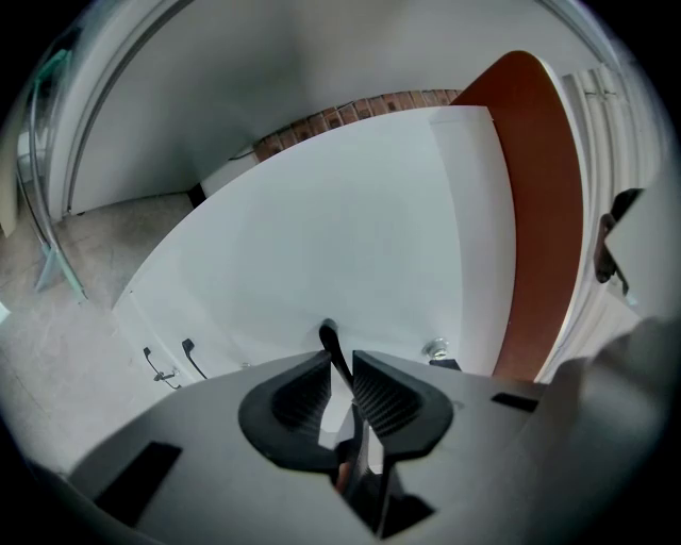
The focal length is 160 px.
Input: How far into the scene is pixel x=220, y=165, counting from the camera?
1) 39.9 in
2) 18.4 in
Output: 2
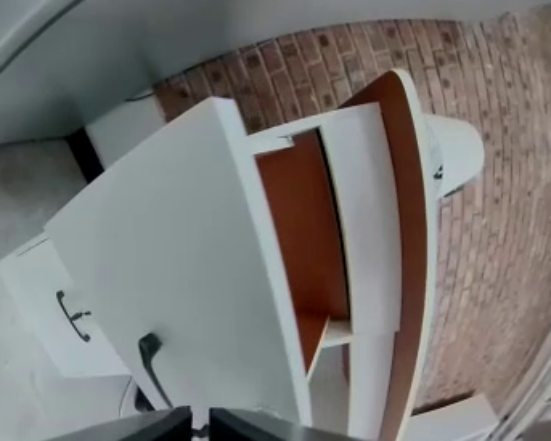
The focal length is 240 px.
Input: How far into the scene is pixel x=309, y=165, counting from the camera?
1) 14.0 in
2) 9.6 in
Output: 1
